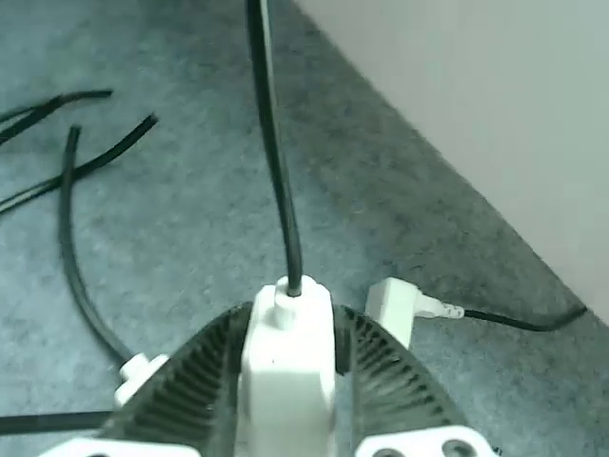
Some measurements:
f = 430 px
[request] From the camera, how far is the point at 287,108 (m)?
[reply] 0.296
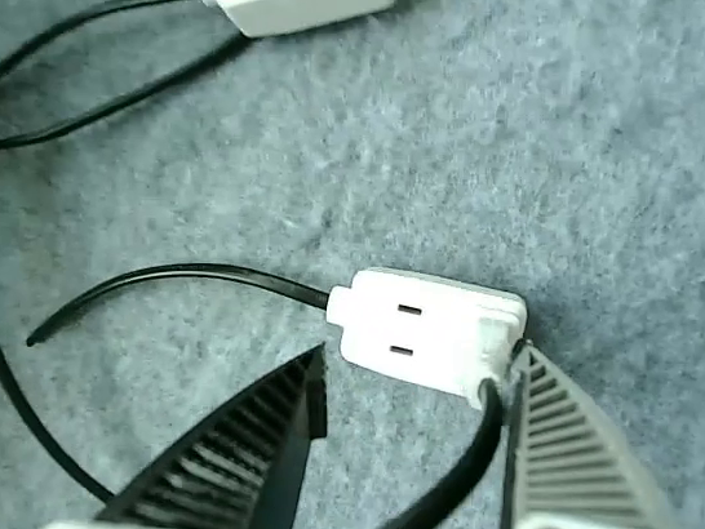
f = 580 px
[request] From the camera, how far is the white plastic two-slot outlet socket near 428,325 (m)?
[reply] 0.160
